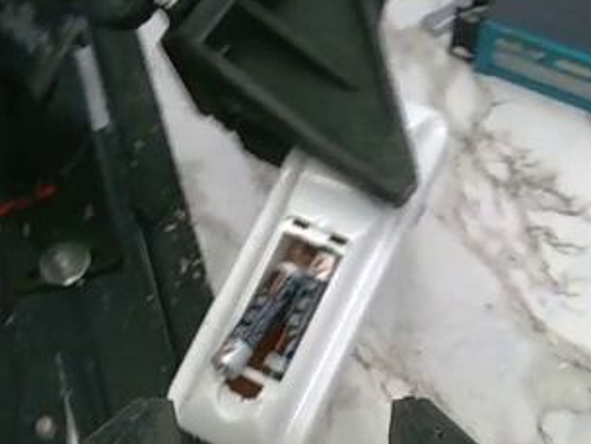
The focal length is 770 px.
Operator: Which is at a greater distance from the camera, pixel (397, 111) or pixel (131, 427)? Tell me briefly.
Robot: Pixel (397, 111) sits farther back.
Operator: What's the range from the camera to pixel (457, 265)? Tell me briefly.
Robot: Roughly 450 millimetres.
Operator: How far is pixel (380, 215) from where the picture was taken? Tell me briefly.
Robot: The depth is 249 millimetres.
Operator: Say whether pixel (492, 332) sits closer to the lens than pixel (249, 332) does. Answer yes or no.
Robot: no
Operator: How far do you reckon pixel (380, 215) is from pixel (492, 332)? Tell me briefly.
Robot: It comes to 206 millimetres.
